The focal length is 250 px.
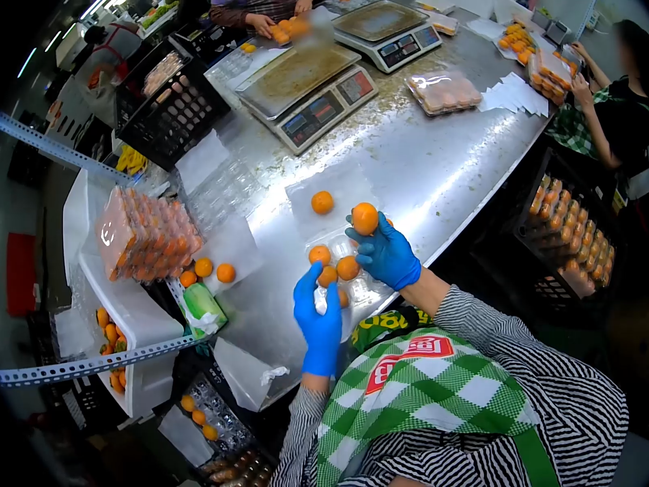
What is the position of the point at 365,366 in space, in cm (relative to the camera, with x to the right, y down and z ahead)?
(5.4, 17.0, 31.0)

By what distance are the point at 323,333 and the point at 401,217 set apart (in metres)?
0.360

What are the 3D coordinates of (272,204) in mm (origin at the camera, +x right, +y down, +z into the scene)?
(-144, -107, 666)

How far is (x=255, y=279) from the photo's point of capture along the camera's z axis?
25.48 inches

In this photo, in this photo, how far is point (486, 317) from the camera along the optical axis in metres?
0.311

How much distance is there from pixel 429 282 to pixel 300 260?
337 mm

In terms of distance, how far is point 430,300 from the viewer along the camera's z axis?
0.360m

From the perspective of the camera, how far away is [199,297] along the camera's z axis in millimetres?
595

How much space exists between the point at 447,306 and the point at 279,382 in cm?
49.0

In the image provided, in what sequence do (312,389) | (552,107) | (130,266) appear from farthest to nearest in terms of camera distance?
(552,107), (130,266), (312,389)

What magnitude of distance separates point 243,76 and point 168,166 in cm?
45.6

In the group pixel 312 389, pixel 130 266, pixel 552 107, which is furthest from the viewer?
pixel 552 107

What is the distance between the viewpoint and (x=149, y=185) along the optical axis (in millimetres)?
788

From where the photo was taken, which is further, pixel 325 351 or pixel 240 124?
pixel 240 124

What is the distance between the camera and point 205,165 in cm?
75.0

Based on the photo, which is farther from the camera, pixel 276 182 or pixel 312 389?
pixel 276 182

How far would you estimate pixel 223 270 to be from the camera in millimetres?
613

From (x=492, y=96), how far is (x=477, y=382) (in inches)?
33.81

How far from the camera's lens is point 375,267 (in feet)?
1.354

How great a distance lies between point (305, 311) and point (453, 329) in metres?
0.234

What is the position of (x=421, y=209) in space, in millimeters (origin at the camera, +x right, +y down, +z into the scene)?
(241, -87, 585)

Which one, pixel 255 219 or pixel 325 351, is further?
pixel 255 219

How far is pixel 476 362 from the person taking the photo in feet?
0.604
